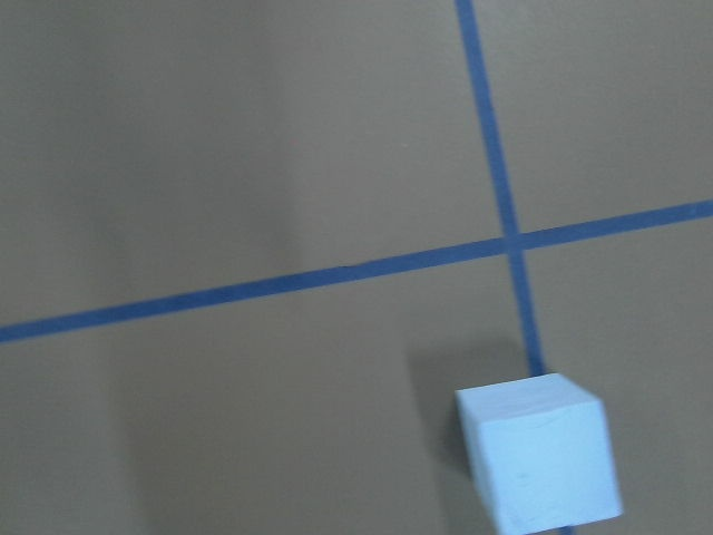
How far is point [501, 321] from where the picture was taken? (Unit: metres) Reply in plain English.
Point [501, 321] lies at roughly 0.292 m from the camera.
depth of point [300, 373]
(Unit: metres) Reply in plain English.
The camera is separated from point [300, 373] by 0.294 m.
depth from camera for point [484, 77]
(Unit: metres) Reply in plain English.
The depth of point [484, 77] is 0.285 m.
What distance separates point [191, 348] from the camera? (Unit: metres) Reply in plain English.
Relative to the camera, point [191, 348] sits at a depth of 0.294 m.
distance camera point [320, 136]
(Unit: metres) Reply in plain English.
The image puts point [320, 136] at a depth of 0.286 m.
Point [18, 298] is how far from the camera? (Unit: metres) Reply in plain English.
The distance from the camera to point [18, 298] is 0.293 m.
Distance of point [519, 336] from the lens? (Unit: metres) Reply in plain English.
Point [519, 336] is at a depth of 0.293 m.
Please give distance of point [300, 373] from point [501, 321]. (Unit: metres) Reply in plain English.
The distance of point [300, 373] from point [501, 321] is about 0.118 m.
